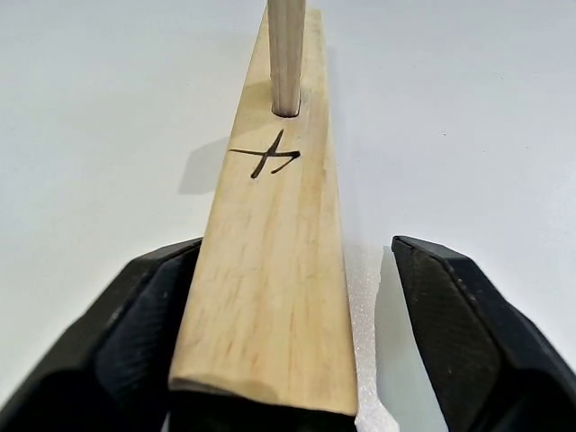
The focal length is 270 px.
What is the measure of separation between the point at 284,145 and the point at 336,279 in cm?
5.2

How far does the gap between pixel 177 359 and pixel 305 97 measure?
10.2cm

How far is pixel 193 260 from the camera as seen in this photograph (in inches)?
3.46

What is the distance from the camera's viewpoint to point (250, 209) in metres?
0.084

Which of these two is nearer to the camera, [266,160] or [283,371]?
[283,371]

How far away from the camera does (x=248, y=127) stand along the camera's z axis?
102mm

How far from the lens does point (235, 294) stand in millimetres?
70

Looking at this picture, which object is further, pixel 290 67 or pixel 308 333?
pixel 290 67

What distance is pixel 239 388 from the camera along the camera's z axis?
59mm

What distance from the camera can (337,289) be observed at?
0.074 m

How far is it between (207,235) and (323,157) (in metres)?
0.048

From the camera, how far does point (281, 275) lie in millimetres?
73

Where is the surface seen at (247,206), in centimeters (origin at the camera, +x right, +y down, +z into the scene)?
(-1.6, -0.7, 8.4)

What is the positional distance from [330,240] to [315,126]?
4.7 cm

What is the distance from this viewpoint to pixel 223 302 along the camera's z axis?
0.068 metres

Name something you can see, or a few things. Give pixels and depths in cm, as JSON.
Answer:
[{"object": "pen cross", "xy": [265, 156], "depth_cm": 9.5}]

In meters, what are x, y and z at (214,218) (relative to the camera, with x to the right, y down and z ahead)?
(-0.025, -0.003, 0.081)
